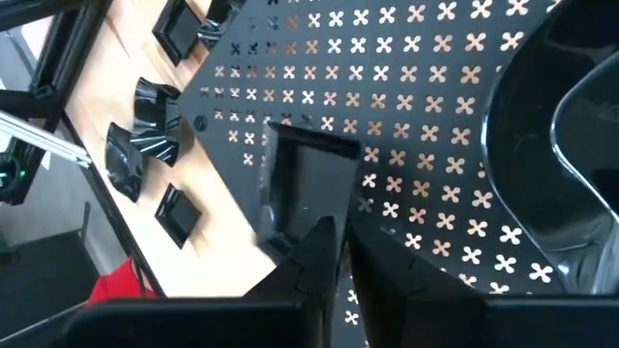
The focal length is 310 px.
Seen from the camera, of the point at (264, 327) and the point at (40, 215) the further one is the point at (40, 215).
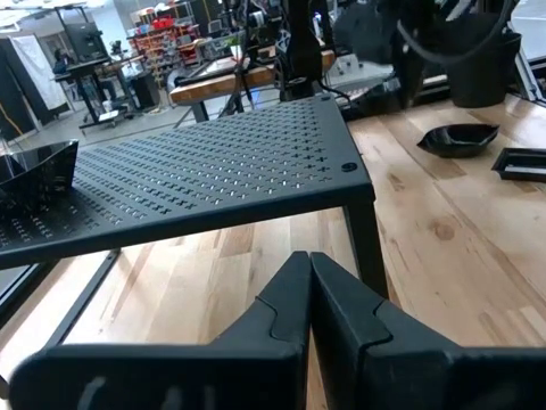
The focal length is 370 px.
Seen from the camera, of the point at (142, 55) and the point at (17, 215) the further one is the point at (142, 55).
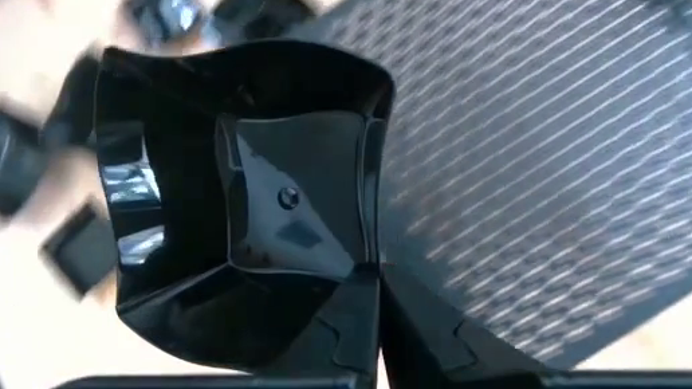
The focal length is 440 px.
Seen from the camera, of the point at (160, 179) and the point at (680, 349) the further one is the point at (680, 349).
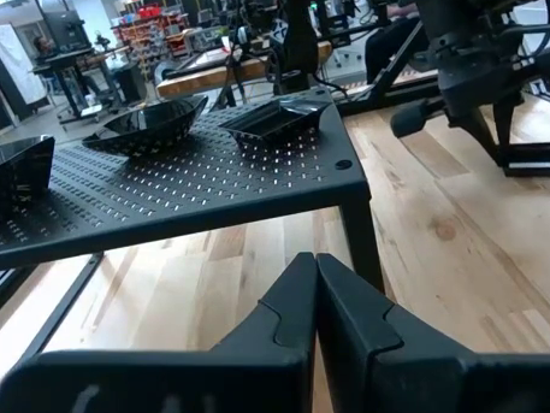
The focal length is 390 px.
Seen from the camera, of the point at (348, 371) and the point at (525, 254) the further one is the point at (525, 254).
